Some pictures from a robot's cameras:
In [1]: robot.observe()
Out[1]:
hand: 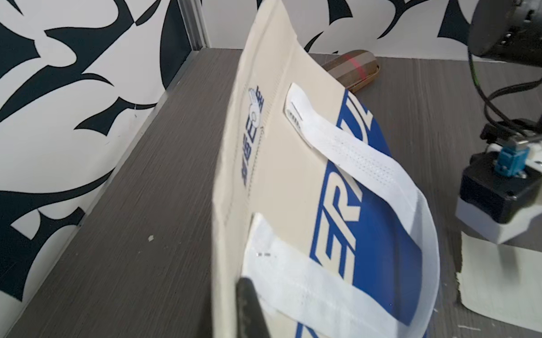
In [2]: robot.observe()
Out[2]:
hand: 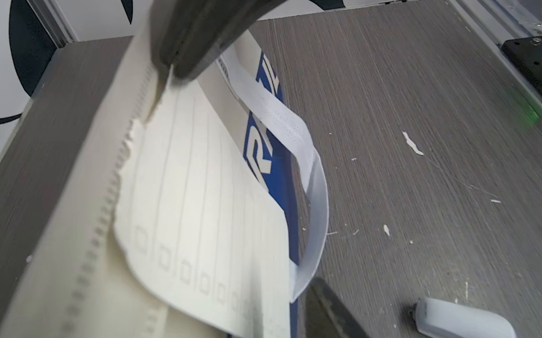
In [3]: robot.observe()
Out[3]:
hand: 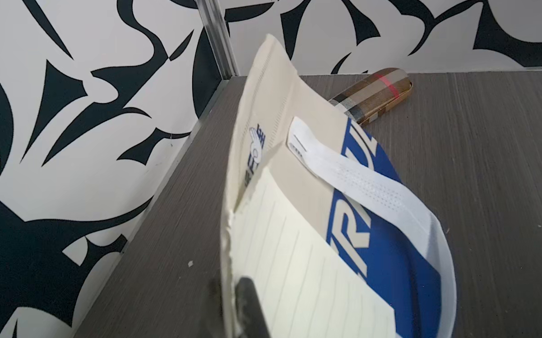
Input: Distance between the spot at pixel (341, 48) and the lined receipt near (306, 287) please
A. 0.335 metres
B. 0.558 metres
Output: B
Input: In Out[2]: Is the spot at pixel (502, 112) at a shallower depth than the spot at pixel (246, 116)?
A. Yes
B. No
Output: B
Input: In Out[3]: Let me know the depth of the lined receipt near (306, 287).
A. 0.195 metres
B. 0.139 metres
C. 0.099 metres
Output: B
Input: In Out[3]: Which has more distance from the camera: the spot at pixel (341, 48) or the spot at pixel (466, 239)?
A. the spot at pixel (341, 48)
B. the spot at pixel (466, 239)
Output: A
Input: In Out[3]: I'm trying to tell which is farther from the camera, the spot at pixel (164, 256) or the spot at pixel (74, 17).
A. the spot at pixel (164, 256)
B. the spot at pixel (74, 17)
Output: A
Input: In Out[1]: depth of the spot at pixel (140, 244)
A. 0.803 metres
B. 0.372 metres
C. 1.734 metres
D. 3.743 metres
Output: B
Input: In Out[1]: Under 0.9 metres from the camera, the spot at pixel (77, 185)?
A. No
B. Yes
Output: B
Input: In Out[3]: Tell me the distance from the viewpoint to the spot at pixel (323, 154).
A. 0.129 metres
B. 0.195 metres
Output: B
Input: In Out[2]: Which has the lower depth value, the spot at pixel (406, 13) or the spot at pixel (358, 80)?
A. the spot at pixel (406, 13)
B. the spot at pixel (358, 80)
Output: B
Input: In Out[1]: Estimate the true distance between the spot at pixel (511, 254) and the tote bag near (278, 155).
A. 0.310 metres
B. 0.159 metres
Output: A
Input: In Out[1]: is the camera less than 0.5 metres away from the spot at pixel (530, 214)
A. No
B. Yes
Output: B
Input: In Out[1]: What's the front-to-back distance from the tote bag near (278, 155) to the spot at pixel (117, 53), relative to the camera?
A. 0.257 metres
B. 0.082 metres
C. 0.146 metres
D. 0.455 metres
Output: A
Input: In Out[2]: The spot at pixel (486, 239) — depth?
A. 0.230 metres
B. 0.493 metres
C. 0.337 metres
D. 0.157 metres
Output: C
